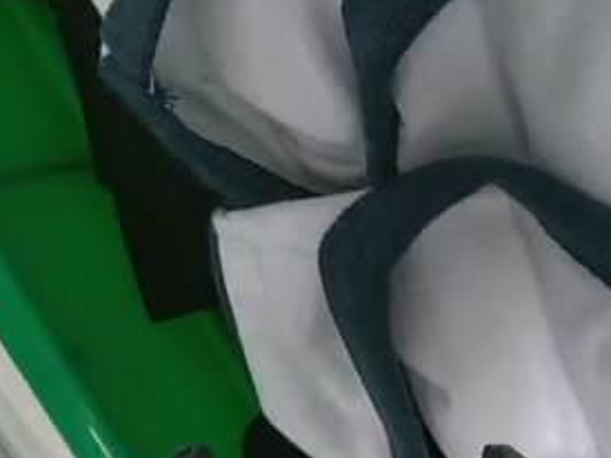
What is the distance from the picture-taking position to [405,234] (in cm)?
14.9

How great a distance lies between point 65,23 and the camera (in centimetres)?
20.1

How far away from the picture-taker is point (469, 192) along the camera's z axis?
0.141m

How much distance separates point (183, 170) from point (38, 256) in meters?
0.036

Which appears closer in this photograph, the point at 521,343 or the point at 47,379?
the point at 521,343

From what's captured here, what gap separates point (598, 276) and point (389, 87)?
4.4cm

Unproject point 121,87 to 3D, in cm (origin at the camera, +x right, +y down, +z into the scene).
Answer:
(-3.3, -2.5, 16.2)

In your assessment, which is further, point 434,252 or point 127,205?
point 127,205

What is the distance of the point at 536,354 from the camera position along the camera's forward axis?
15.7 cm

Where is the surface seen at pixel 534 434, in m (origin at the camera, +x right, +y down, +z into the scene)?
(0.045, 0.040, 0.164)

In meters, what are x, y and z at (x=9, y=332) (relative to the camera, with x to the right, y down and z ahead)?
(-0.061, 0.022, 0.182)

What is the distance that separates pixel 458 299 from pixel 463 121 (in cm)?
3.3

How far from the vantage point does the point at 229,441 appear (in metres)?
0.210

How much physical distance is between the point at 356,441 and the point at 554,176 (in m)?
0.082

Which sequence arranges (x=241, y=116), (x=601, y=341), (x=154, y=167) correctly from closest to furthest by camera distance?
(x=601, y=341) < (x=241, y=116) < (x=154, y=167)

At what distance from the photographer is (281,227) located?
16.5 centimetres

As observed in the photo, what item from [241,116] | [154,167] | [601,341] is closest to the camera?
[601,341]

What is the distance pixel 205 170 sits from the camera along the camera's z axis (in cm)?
16.9

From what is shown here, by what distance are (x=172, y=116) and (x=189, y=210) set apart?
0.039 m

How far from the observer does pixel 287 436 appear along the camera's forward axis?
19.3 cm

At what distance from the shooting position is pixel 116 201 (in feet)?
0.690

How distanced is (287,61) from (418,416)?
2.84 inches

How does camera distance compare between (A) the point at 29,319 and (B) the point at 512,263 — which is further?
(A) the point at 29,319
